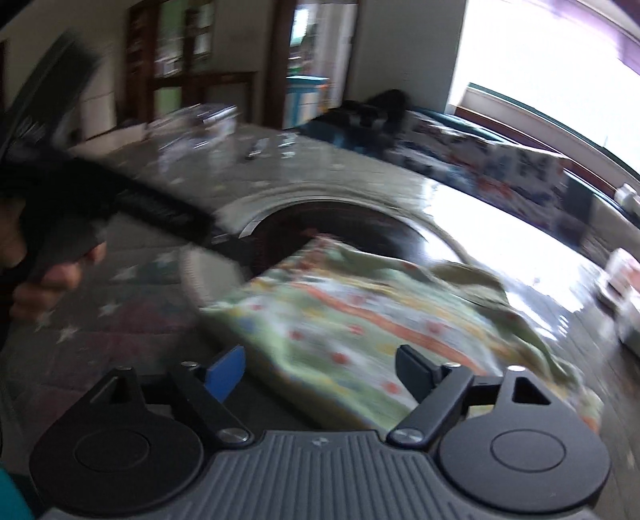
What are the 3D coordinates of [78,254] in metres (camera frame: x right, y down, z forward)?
(-0.139, -0.013, 0.130)

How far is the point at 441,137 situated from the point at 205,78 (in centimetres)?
197.3

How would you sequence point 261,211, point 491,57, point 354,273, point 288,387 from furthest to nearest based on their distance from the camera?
point 491,57, point 261,211, point 354,273, point 288,387

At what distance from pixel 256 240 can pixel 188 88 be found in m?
2.928

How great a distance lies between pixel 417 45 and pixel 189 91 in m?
2.177

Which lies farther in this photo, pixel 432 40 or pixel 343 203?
pixel 432 40

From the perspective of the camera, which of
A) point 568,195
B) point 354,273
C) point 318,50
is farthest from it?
point 318,50

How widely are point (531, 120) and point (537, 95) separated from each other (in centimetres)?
32.5

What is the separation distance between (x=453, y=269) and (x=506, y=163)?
1.664 m

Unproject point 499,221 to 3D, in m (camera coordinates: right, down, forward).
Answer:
(0.314, -0.096, 0.446)

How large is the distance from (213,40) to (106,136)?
6.894 ft

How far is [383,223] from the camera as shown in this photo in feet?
1.207

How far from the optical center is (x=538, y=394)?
6.6 centimetres

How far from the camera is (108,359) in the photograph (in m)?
0.169

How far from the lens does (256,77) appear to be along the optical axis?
2.262 metres

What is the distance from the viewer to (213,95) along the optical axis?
253.1 centimetres

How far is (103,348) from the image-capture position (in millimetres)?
174

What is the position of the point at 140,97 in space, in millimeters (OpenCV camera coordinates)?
(-2649, -2657, 3224)

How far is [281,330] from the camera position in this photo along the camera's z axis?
0.198 m

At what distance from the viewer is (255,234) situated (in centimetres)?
31.6

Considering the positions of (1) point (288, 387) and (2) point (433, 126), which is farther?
(2) point (433, 126)

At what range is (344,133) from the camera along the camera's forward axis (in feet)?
4.645

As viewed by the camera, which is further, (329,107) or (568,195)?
(329,107)
